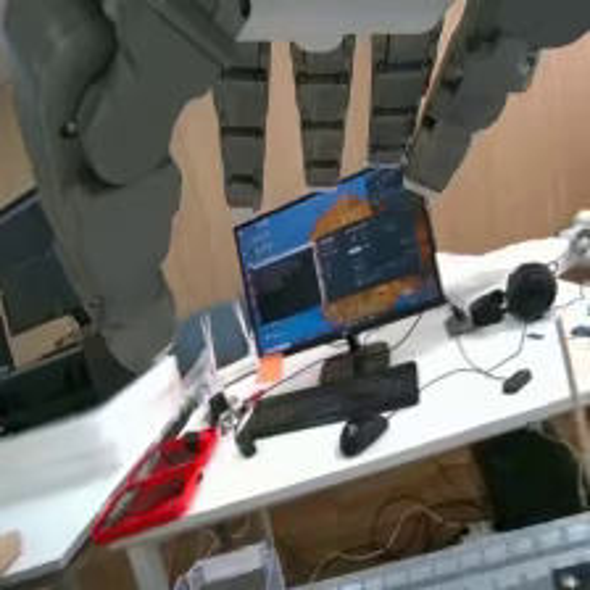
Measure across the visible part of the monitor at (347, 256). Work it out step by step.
True size ≈ 53.8 cm
Edges: (247, 291), (431, 228)
Apparent size = √((431 - 247)² + (291 - 228)²) = 194 px
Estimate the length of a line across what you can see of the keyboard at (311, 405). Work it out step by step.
True size ≈ 42.8 cm
Edges: (249, 419), (417, 383)
Apparent size = √((417 - 249)² + (419 - 383)²) = 172 px
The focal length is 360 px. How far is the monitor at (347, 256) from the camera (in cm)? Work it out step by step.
Distance = focal length · true size / apparent size = 360 · 53.8 / 194 = 99.8 cm
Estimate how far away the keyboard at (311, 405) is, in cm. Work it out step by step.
Distance = focal length · true size / apparent size = 360 · 42.8 / 172 = 89.6 cm
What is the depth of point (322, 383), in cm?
97.3
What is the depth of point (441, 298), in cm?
93.8
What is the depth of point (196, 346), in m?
2.591
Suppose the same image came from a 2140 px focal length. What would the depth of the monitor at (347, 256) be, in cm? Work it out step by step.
Distance = focal length · true size / apparent size = 2140 · 53.8 / 194 = 593.5 cm
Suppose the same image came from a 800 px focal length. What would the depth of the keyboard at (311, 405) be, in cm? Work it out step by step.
Distance = focal length · true size / apparent size = 800 · 42.8 / 172 = 199.1 cm
